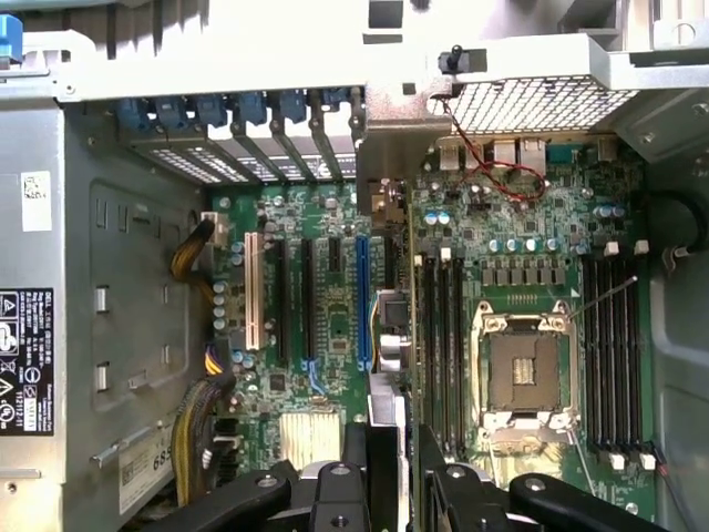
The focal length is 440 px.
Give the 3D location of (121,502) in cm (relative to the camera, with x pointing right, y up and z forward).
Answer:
(-12.4, -12.3, 23.0)

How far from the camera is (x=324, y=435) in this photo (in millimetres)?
323

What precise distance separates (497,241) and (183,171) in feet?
0.730

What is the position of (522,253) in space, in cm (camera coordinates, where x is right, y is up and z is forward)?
(12.4, 1.3, 32.0)

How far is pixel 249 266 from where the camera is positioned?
32.2cm

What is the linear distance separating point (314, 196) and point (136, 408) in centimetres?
18.6

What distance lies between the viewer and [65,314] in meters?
0.191

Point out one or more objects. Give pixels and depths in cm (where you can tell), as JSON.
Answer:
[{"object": "motherboard", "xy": [334, 315], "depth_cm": 33.0}, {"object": "gpu", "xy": [390, 321]}]

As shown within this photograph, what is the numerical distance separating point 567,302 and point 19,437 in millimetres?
333

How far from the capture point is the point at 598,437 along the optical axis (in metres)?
0.311

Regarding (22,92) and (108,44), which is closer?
(22,92)

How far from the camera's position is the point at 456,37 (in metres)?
0.342

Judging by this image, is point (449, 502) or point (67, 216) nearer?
point (449, 502)

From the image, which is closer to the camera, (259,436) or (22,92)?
(22,92)

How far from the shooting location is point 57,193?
0.625 ft

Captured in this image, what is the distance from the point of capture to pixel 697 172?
0.259 m

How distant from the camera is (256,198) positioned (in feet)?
1.104

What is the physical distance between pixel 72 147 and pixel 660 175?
1.156 feet
